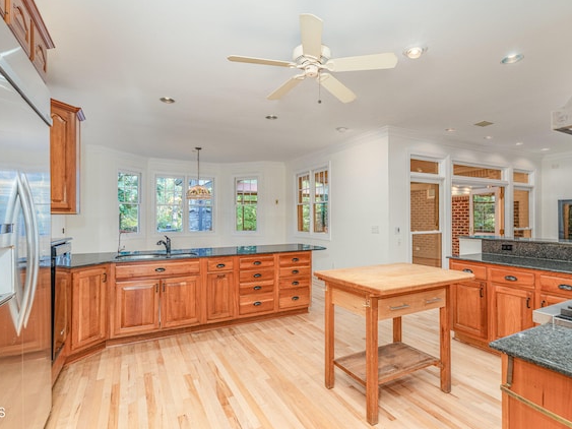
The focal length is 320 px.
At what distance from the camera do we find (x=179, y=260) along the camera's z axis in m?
3.53

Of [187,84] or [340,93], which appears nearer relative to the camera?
[340,93]

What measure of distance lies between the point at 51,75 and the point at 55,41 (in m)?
0.74

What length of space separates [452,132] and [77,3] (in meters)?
4.95

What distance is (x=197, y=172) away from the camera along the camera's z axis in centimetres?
774

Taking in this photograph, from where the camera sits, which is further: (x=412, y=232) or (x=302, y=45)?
(x=412, y=232)

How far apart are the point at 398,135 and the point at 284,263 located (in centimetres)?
263

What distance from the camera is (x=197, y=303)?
142 inches

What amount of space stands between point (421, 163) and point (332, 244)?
7.03ft

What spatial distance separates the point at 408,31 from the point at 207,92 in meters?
2.05

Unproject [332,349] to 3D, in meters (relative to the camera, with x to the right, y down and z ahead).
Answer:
(0.37, 1.05, 2.46)

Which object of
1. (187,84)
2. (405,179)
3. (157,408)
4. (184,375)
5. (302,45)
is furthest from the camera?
(405,179)

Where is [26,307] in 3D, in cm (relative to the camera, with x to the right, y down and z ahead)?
(-126, 45, 159)

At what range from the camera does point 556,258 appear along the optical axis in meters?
2.94

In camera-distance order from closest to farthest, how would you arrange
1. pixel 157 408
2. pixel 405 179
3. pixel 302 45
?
pixel 302 45
pixel 157 408
pixel 405 179

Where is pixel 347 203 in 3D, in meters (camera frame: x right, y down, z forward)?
(1.11, -0.19, 5.60)

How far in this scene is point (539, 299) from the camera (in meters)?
2.59

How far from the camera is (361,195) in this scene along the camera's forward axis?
528 centimetres

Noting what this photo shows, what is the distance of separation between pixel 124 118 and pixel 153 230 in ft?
11.2

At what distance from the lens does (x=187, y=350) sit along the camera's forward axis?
3.23m

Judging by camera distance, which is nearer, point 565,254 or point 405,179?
point 565,254

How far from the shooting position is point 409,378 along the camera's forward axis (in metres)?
2.58

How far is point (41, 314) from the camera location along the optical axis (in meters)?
1.82
